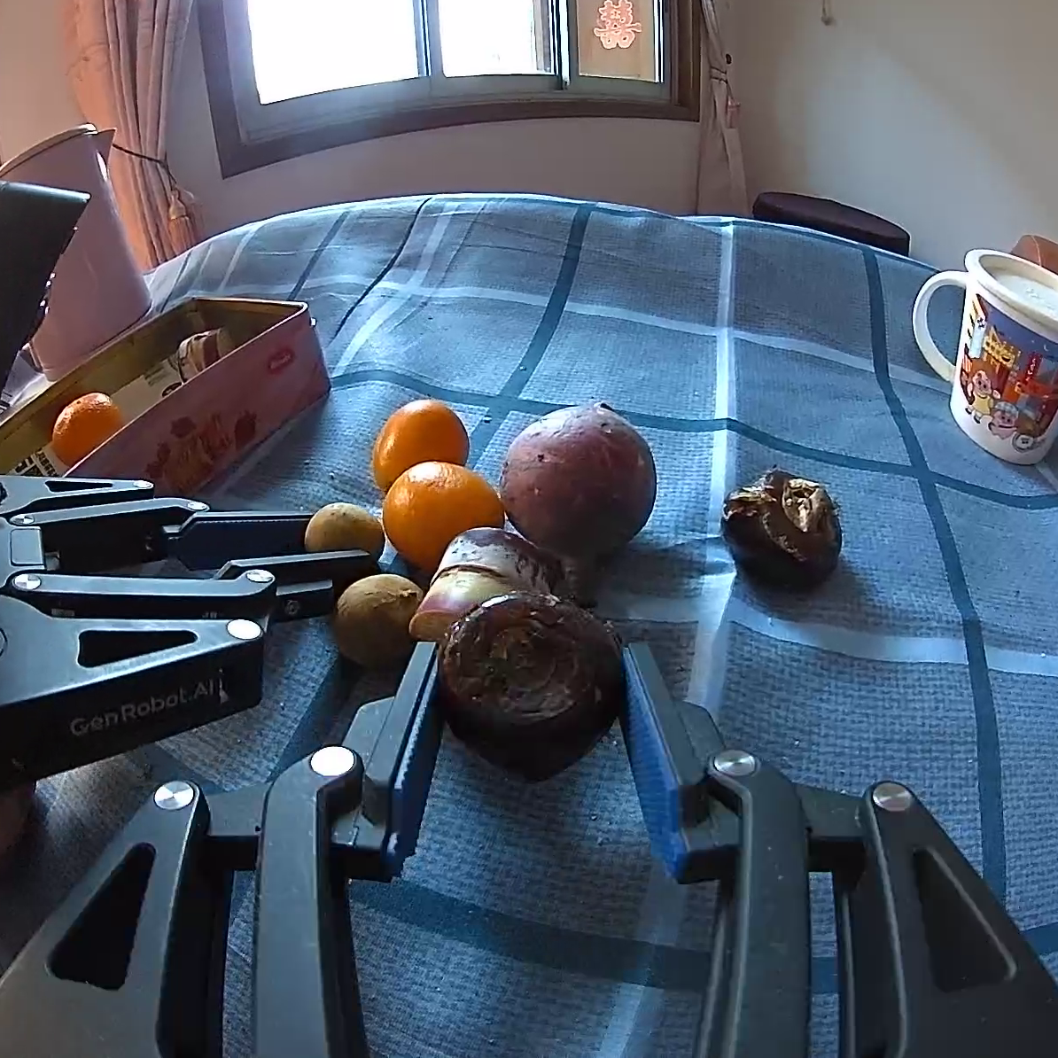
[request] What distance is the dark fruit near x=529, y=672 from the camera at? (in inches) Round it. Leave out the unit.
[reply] 4
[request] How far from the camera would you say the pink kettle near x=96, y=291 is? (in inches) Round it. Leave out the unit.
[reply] 14
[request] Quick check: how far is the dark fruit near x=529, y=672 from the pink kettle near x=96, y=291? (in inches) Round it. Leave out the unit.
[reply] 20
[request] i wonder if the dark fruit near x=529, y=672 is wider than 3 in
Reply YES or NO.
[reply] NO.
